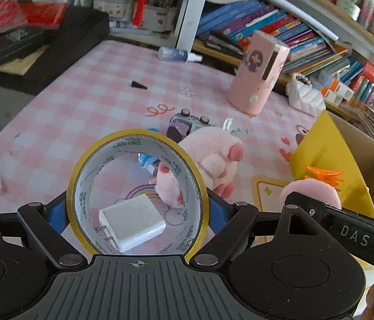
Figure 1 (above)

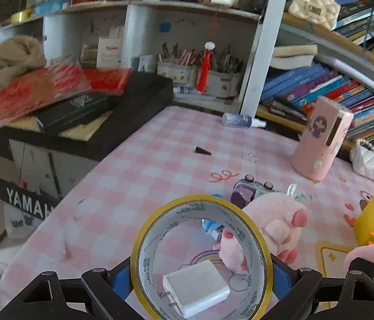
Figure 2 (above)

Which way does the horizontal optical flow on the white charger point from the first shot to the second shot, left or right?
right
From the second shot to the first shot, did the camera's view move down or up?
down
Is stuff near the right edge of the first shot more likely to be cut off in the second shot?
yes
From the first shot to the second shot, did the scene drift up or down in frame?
down
